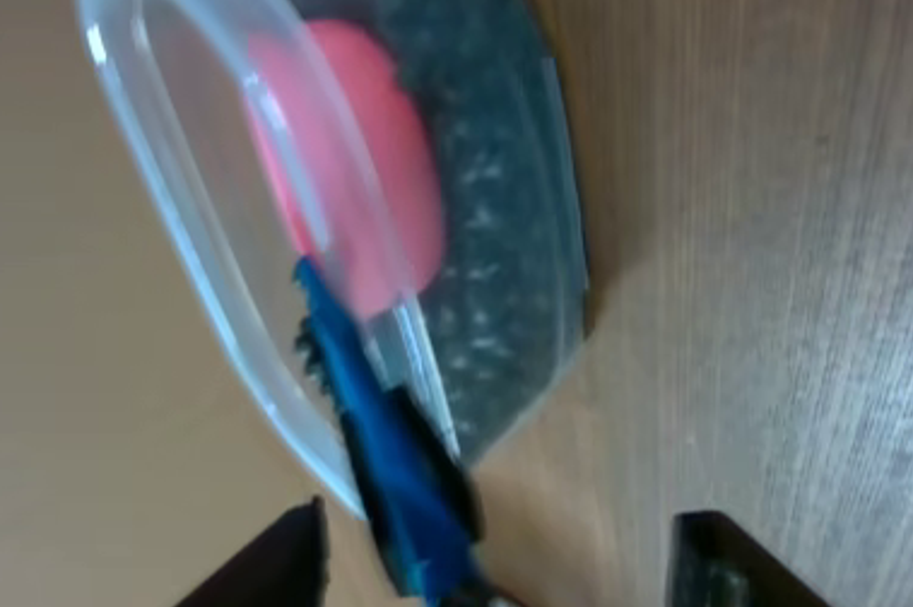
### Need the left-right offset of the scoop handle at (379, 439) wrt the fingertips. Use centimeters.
left by 1.8

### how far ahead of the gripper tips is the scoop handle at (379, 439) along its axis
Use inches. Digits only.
0.6

